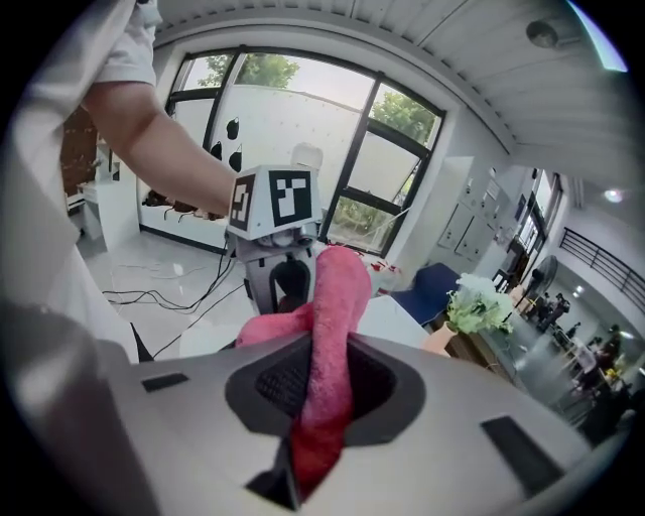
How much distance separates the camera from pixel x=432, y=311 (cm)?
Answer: 120 centimetres
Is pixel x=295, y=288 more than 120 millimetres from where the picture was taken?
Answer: Yes
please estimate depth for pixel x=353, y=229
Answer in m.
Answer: 1.99 metres
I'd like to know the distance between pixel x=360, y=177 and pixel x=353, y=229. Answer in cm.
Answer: 66 centimetres
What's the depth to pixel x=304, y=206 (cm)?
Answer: 15 centimetres
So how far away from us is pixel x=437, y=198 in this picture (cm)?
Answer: 132 centimetres
